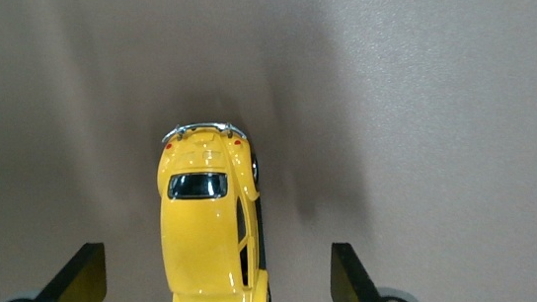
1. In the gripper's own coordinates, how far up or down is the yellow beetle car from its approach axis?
Up: 0.006 metres.
